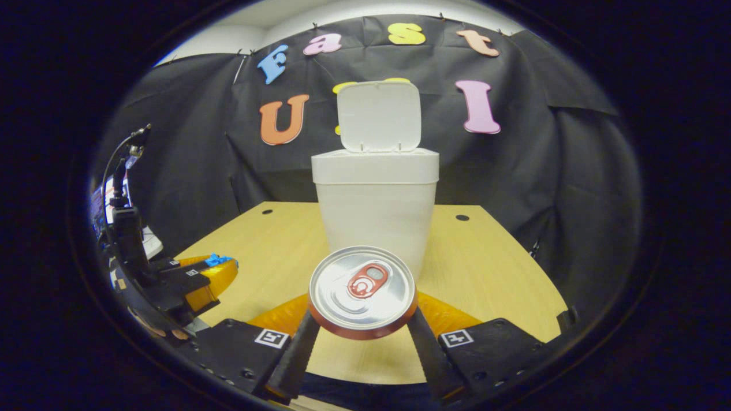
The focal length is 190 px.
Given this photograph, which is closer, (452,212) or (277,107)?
(452,212)

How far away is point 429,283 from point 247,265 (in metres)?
0.41

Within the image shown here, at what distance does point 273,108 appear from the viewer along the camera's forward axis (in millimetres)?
763

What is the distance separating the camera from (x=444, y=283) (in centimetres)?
30.2

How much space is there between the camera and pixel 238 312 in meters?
0.22

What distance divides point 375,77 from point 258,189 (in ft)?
2.95

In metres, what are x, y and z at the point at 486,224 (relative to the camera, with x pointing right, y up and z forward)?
(0.404, -0.070, 0.520)

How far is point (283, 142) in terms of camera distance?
32.24 inches

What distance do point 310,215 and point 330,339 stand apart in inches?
21.03

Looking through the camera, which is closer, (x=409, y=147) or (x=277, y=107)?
(x=409, y=147)

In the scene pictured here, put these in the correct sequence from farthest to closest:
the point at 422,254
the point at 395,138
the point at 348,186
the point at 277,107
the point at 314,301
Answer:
the point at 277,107, the point at 395,138, the point at 422,254, the point at 348,186, the point at 314,301

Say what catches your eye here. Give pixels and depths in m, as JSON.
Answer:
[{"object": "red pop can", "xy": [361, 290], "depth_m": 0.098}]

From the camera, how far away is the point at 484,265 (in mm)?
331

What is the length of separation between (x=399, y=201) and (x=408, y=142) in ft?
0.71

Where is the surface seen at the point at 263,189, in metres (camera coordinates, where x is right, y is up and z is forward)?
(-0.577, 0.106, 0.932)

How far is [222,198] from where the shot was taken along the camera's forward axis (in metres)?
0.80

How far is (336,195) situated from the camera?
9.91 inches

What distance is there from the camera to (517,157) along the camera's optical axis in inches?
22.26
